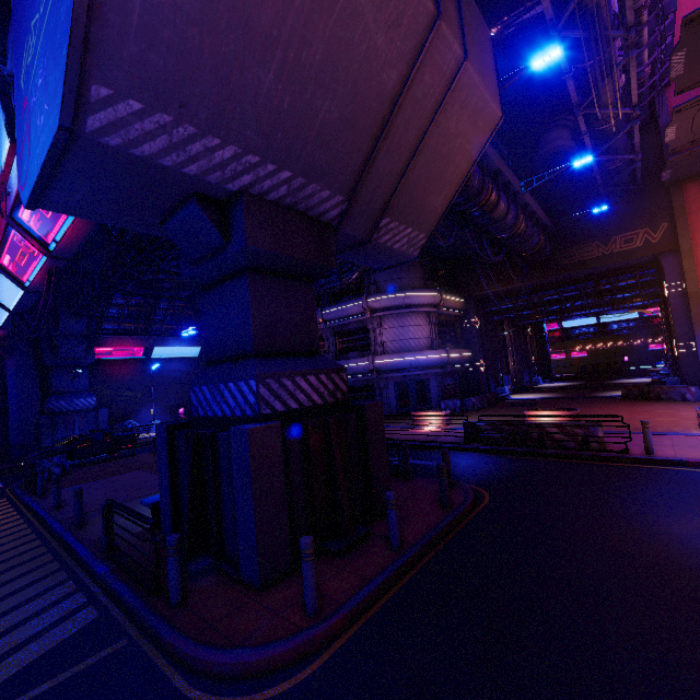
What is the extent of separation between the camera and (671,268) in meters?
22.2

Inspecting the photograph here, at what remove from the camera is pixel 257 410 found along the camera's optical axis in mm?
6918

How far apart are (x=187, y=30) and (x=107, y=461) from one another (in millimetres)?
20953

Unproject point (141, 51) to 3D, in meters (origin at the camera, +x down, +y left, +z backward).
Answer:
(-4.30, 3.01, -5.05)

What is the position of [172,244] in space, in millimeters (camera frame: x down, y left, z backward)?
(-4363, 7347, -14469)

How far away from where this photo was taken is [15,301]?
1669 centimetres

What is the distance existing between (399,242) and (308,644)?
1036cm

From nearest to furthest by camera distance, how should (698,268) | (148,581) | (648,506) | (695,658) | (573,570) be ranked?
1. (695,658)
2. (573,570)
3. (148,581)
4. (648,506)
5. (698,268)

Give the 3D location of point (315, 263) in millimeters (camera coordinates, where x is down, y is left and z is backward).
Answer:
(-2141, 848, -8617)

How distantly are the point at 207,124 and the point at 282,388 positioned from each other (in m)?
5.04

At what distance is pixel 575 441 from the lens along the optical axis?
486 inches

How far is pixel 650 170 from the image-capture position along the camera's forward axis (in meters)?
22.9

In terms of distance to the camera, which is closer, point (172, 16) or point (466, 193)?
point (172, 16)

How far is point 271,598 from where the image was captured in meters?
5.62

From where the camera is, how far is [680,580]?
5.39m

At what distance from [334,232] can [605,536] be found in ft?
30.3

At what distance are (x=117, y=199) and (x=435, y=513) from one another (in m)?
9.69

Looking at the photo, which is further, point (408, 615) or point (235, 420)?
point (235, 420)

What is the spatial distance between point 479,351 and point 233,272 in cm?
2762

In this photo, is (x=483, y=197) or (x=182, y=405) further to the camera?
(x=182, y=405)

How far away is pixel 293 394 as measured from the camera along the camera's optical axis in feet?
24.8

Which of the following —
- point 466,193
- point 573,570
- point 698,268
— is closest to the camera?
point 573,570

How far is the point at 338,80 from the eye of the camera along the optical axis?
702 centimetres
